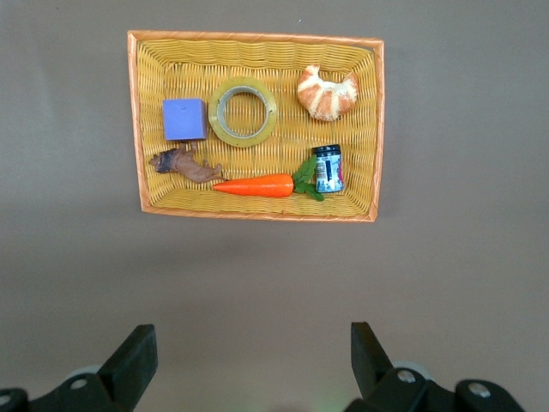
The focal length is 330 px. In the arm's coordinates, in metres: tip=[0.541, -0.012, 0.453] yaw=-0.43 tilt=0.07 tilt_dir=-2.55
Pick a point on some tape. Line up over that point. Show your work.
Tape: at (237, 85)
Going straight down, the gripper lands at: (276, 198)
Error right in the picture ≈ -0.060 m
Error up in the picture ≈ 0.187 m
Picture right, in the arm's axes = (cos(yaw), sin(yaw)) = (cos(-0.43), sin(-0.43)) = (0.909, -0.417)
Picture up, in the arm's axes = (-sin(yaw), cos(yaw)) = (0.417, 0.909)
Move = error right · picture right + error up · picture up = -0.060 · (0.909, -0.417) + 0.187 · (0.417, 0.909) = (0.023, 0.195) m
Goal = tip + move = (0.541, -0.012) + (0.023, 0.195) = (0.564, 0.183) m
Distance to move = √(0.023² + 0.195²) = 0.196 m
Already lined up (within 0.02 m)? 0.196 ≥ 0.02, so no
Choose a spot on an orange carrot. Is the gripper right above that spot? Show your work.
Orange carrot: at (277, 184)
Going straight down, the gripper lands at: (276, 198)
Error right in the picture ≈ 0.002 m
Error up in the picture ≈ 0.025 m
Picture right, in the arm's axes = (cos(yaw), sin(yaw)) = (cos(-0.43), sin(-0.43)) = (0.909, -0.417)
Picture up, in the arm's axes = (-sin(yaw), cos(yaw)) = (0.417, 0.909)
Move = error right · picture right + error up · picture up = 0.002 · (0.909, -0.417) + 0.025 · (0.417, 0.909) = (0.012, 0.022) m
Goal = tip + move = (0.541, -0.012) + (0.012, 0.022) = (0.553, 0.010) m
Distance to move = √(0.012² + 0.022²) = 0.025 m
Lined up (within 0.02 m)? 0.025 ≥ 0.02, so no
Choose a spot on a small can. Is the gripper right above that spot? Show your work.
Small can: at (328, 171)
Going straight down, the gripper lands at: (276, 198)
Error right in the picture ≈ 0.088 m
Error up in the picture ≈ 0.048 m
Picture right, in the arm's axes = (cos(yaw), sin(yaw)) = (cos(-0.43), sin(-0.43)) = (0.909, -0.417)
Picture up, in the arm's axes = (-sin(yaw), cos(yaw)) = (0.417, 0.909)
Move = error right · picture right + error up · picture up = 0.088 · (0.909, -0.417) + 0.048 · (0.417, 0.909) = (0.100, 0.007) m
Goal = tip + move = (0.541, -0.012) + (0.100, 0.007) = (0.641, -0.005) m
Distance to move = √(0.100² + 0.007²) = 0.100 m
Lined up (within 0.02 m)? 0.100 ≥ 0.02, so no
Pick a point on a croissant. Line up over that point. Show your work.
Croissant: at (327, 100)
Going straight down, the gripper lands at: (276, 198)
Error right in the picture ≈ 0.083 m
Error up in the picture ≈ 0.161 m
Picture right, in the arm's axes = (cos(yaw), sin(yaw)) = (cos(-0.43), sin(-0.43)) = (0.909, -0.417)
Picture up, in the arm's axes = (-sin(yaw), cos(yaw)) = (0.417, 0.909)
Move = error right · picture right + error up · picture up = 0.083 · (0.909, -0.417) + 0.161 · (0.417, 0.909) = (0.143, 0.112) m
Goal = tip + move = (0.541, -0.012) + (0.143, 0.112) = (0.684, 0.100) m
Distance to move = √(0.143² + 0.112²) = 0.182 m
Already lined up (within 0.02 m)? 0.182 ≥ 0.02, so no
